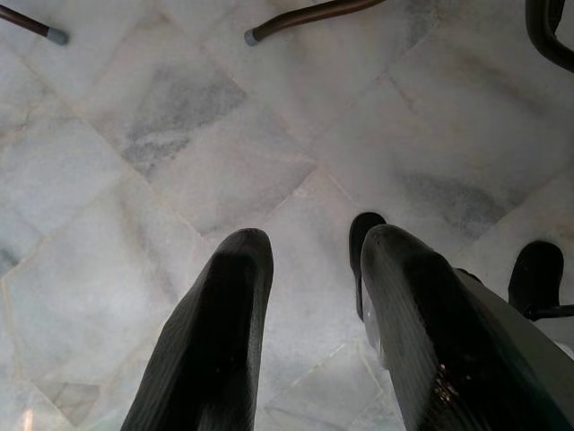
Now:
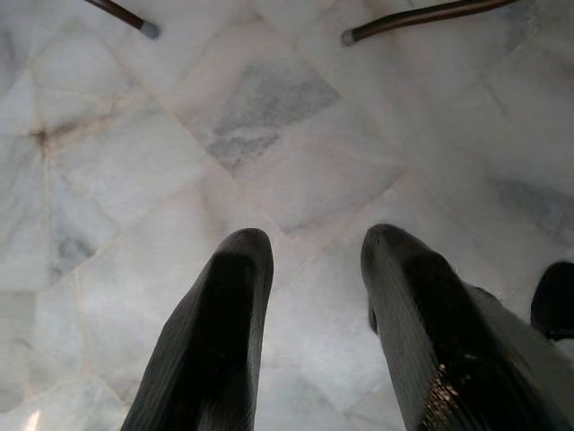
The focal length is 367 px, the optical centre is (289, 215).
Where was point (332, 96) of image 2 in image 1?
[240, 97]
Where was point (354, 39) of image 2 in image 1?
[259, 38]
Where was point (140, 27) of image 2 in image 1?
[45, 34]
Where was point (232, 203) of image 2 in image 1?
[149, 207]
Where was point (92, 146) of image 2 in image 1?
[11, 156]
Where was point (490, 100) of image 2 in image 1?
[394, 94]
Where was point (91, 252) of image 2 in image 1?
[16, 261]
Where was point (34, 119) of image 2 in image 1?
out of view
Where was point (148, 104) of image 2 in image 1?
[62, 111]
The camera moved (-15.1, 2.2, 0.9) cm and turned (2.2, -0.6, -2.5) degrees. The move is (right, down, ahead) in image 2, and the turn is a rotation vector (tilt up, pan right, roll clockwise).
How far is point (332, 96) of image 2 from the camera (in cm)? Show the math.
In image 1: (240, 97)
Lens distortion: small
With the camera's turn undone = (240, 97) rotated by (-2.2, 0.6, 2.5) degrees = (249, 111)
Disparity in x = 249 - 332 = -83 px
Pixels from centre = 249 - 289 = -40 px
Depth = (focal length * move right - pixels from centre * move ahead) / disparity = (367 * (-15.1) - (-40) * 0.9) / (-83) = (-5541.7 - (-36)) / (-83) = -5505.7 / (-83) = 66.3 cm
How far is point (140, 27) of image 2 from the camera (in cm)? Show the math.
In image 1: (45, 34)
Lens distortion: small
With the camera's turn undone = (45, 34) rotated by (-2.2, 0.6, 2.5) degrees = (62, 42)
Disparity in x = 62 - 140 = -78 px
Pixels from centre = 62 - 289 = -227 px
Depth = (focal length * move right - pixels from centre * move ahead) / disparity = (367 * (-15.1) - (-227) * 0.9) / (-78) = (-5541.7 - (-204.3)) / (-78) = -5337.4 / (-78) = 68.4 cm
